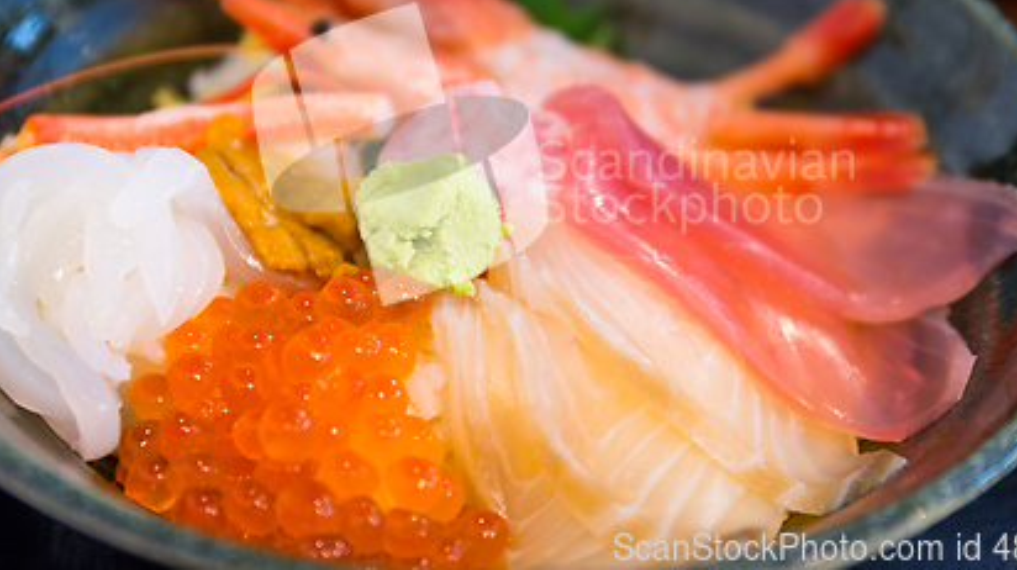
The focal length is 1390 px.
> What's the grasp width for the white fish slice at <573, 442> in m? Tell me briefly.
I'd put it at 0.024 m.
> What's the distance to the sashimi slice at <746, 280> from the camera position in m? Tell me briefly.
Close to 0.172 m.
